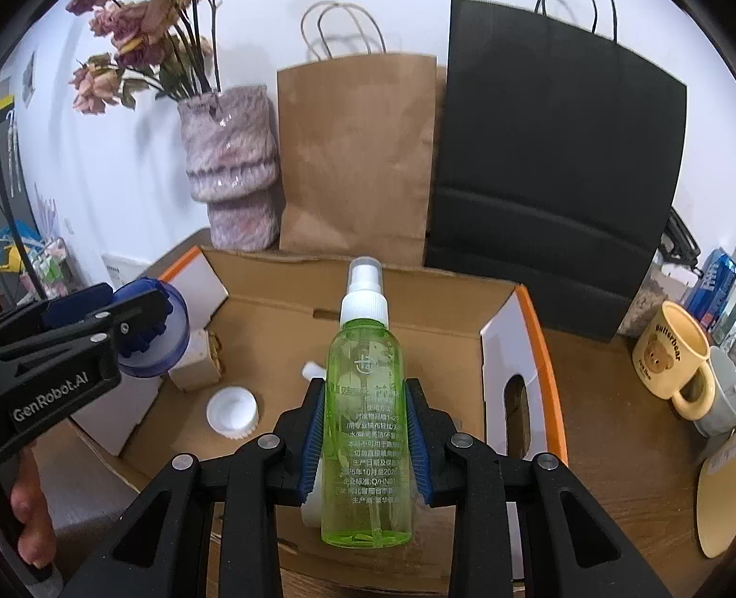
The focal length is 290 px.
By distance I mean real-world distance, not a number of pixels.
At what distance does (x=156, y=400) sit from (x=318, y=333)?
0.172 m

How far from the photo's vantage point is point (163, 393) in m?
0.208

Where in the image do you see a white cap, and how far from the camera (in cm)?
[232, 412], 18.9 cm

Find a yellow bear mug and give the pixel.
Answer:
(674, 358)

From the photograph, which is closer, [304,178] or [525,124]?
[525,124]

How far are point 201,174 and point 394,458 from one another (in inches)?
14.59

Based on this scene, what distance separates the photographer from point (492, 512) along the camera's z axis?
0.151 feet

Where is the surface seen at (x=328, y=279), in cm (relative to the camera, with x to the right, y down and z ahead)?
(-3.7, -1.8, 27.2)

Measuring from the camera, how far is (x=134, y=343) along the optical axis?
126 mm

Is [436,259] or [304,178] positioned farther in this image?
[304,178]

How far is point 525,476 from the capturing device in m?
0.061

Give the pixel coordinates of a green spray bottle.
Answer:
(367,416)

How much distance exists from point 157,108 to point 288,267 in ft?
1.662

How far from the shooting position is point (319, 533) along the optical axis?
13.9 centimetres

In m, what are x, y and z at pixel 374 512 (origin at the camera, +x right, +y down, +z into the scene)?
(0.002, 0.065, 0.072)

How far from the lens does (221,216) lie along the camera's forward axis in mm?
354

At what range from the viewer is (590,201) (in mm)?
204

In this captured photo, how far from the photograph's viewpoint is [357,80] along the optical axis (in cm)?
25.3

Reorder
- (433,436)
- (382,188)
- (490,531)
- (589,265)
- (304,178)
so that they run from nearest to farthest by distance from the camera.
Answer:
(490,531), (433,436), (589,265), (382,188), (304,178)

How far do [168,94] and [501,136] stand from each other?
40.1 centimetres
